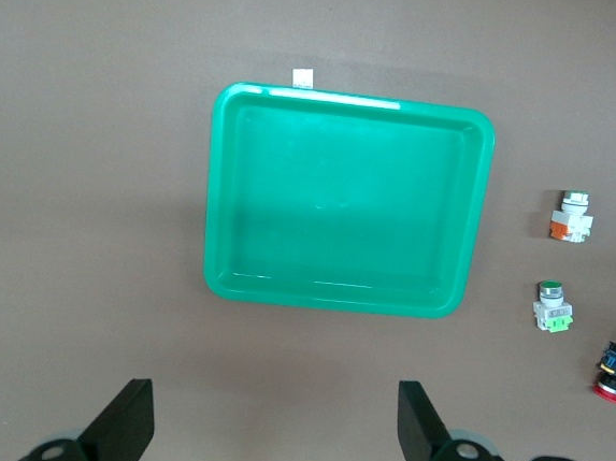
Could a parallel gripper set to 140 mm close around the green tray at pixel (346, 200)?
no
